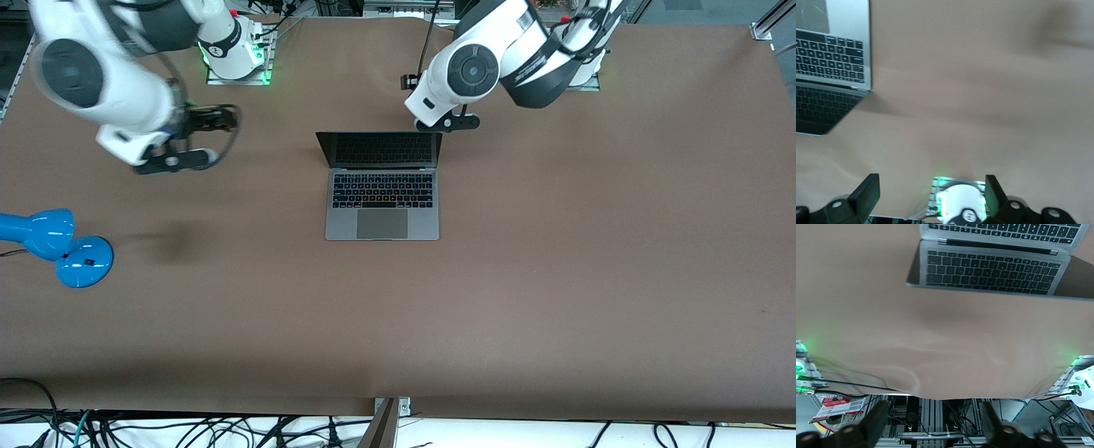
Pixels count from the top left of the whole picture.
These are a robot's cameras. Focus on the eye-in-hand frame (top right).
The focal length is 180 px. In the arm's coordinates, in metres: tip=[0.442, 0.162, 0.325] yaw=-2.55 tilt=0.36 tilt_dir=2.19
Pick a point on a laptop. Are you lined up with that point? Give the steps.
Laptop: at (840, 61)
Where the gripper would land: (938, 76)
Offset right in the picture: about -0.233 m
Offset up in the picture: about 0.047 m
Picture right, in the arm's axes = (cos(yaw), sin(yaw)) = (cos(-2.55), sin(-2.55)) = (-0.830, -0.558)
Picture up, in the arm's axes = (-sin(yaw), cos(yaw)) = (0.558, -0.830)
Move = offset right * picture right + offset up * picture up = -0.233 * (-0.830, -0.558) + 0.047 * (0.558, -0.830) = (0.220, 0.091) m
Target = tip + move = (0.442, 0.162) + (0.220, 0.091) = (0.662, 0.253) m
Distance to move = sqrt(0.220^2 + 0.091^2) = 0.238 m
Lined up (within 0.02 m)? 0.238 >= 0.02, so no
